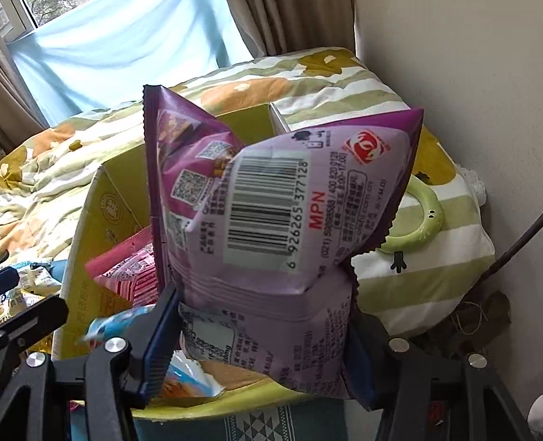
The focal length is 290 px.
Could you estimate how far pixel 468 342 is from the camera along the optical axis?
0.535 meters

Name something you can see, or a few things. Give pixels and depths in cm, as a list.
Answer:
- purple snack bag (278, 219): 8.0 cm

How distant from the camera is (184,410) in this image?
15.3cm

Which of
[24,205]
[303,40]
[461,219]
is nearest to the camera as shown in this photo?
[461,219]

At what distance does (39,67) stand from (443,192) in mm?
1833

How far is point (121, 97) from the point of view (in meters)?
1.267

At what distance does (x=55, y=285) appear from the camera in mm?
361

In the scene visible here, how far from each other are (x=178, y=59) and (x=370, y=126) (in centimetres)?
145.5

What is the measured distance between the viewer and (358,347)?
8.3cm

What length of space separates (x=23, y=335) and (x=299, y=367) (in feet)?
0.422

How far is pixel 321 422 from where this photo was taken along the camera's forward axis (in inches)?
8.71

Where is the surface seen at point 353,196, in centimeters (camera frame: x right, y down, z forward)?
(2.4, -0.7, 8.1)

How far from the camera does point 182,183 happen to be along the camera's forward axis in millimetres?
89

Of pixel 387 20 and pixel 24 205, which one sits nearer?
pixel 387 20

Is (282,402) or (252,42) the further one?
(252,42)

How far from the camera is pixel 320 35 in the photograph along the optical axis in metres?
1.140

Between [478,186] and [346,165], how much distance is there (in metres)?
0.744

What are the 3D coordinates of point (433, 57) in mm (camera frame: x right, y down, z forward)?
(484, -472, 642)
